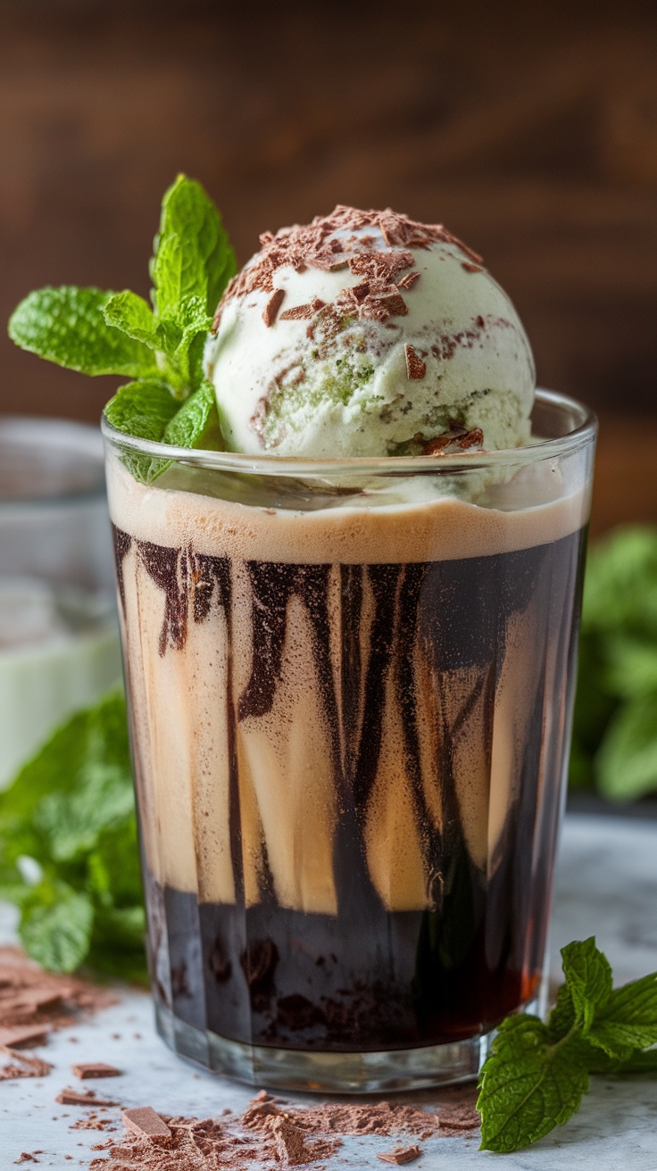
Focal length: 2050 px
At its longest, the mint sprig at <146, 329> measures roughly 54 millimetres.
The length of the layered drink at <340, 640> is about 152 millimetres.
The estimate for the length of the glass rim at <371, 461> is 80 millimetres.
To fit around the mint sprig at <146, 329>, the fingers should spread 34 millimetres.
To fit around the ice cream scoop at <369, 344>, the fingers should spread 56 millimetres.
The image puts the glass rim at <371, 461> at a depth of 335 millimetres.
